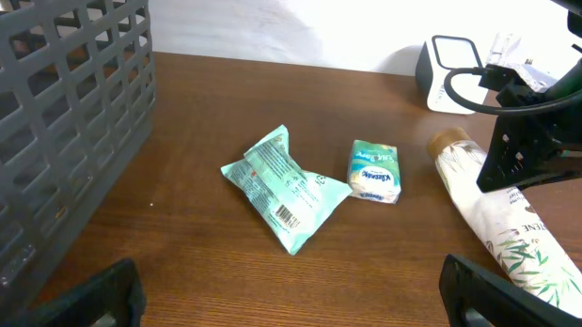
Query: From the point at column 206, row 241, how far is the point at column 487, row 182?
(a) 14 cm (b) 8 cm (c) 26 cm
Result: (c)
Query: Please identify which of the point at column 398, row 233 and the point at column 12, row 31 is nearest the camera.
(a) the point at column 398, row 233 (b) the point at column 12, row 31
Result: (b)
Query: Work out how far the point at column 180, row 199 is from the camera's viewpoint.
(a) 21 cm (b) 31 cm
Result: (b)
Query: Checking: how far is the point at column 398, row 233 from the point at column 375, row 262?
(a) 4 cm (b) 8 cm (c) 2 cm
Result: (a)
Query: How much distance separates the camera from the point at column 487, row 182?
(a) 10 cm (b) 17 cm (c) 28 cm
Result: (c)
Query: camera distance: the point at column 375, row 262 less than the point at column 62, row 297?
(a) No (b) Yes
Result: (a)
